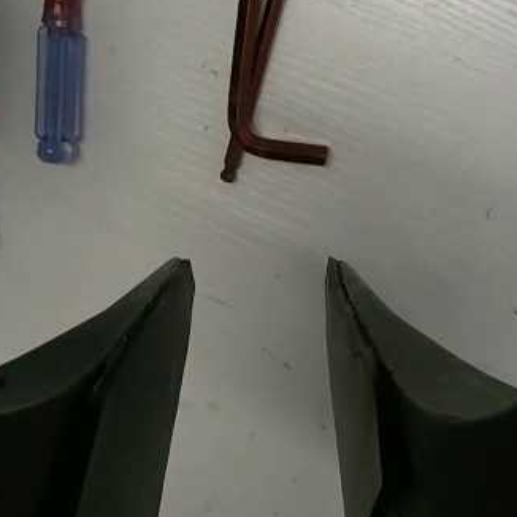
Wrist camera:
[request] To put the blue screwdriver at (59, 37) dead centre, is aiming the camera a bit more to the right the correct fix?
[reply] no
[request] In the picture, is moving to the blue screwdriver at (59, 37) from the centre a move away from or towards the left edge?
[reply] towards
